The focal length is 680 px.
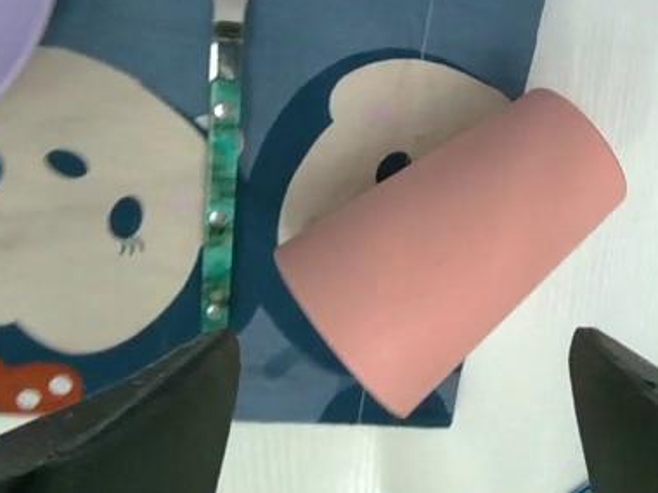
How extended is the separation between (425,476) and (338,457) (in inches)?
2.04

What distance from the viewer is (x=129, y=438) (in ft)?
0.315

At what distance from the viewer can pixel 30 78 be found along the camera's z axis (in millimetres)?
279

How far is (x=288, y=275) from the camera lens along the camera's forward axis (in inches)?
10.09

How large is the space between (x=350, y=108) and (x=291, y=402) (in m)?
0.148

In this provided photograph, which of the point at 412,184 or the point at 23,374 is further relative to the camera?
the point at 23,374

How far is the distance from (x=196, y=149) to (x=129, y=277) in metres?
0.066

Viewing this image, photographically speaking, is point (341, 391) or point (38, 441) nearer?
point (38, 441)

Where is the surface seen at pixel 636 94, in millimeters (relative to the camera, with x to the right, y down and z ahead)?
(146, -73, 306)

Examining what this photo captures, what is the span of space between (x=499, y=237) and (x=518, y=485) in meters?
0.201

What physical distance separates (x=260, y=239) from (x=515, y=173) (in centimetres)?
12.1

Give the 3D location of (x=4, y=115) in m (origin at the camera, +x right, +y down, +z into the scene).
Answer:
(-0.126, -0.052, 0.283)

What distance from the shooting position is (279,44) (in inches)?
11.12

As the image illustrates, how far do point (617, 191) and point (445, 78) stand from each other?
0.089 m

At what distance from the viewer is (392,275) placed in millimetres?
244

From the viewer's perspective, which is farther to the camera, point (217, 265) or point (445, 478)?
point (445, 478)

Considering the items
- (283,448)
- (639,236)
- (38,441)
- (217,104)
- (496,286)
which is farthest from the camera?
(283,448)

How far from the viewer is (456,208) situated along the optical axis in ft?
0.815

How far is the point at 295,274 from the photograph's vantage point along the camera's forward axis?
25.4 centimetres

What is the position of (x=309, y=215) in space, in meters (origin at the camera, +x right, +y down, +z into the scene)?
(-0.008, -0.014, 0.310)

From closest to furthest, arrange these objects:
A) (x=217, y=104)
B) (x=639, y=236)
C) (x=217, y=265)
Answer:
(x=217, y=104) → (x=217, y=265) → (x=639, y=236)

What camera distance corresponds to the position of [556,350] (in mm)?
351

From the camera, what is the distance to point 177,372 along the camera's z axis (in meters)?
0.116
